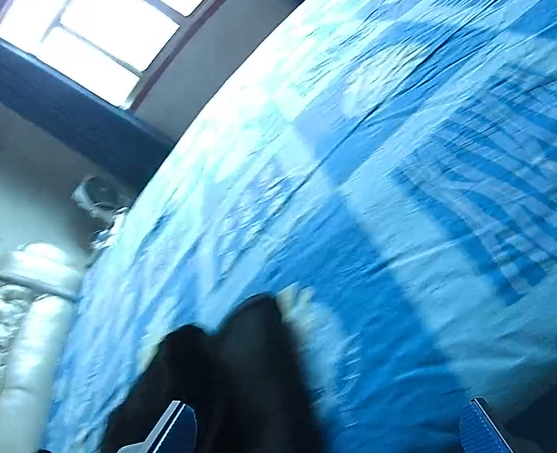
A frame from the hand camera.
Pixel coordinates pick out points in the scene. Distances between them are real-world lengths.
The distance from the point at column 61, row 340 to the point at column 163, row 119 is 2.089 metres.
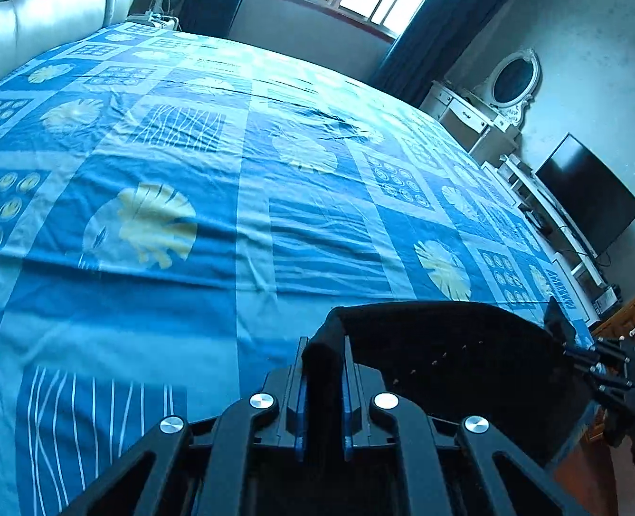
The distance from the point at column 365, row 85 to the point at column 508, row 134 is 1.646 metres.
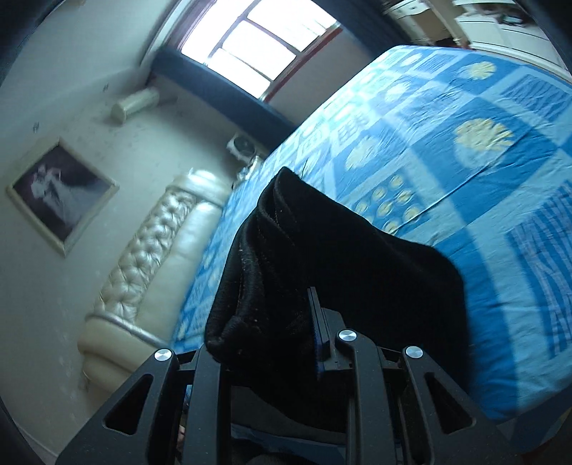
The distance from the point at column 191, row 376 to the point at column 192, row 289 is 1.353 metres.
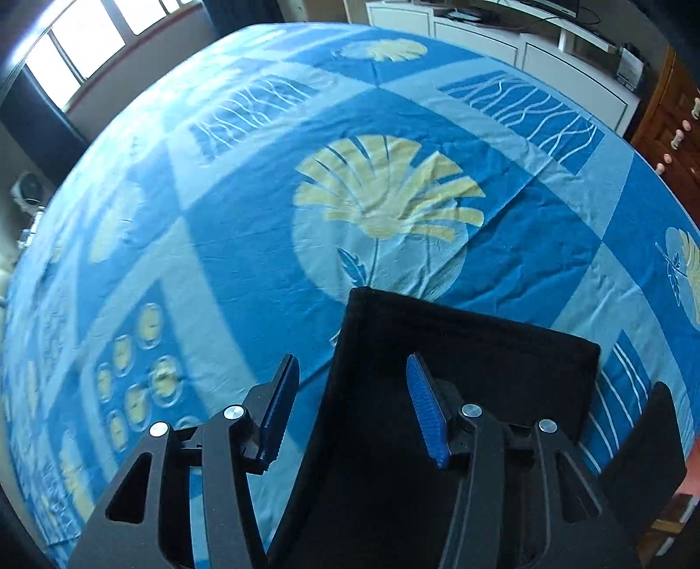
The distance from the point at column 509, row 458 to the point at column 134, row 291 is 0.294 metres.
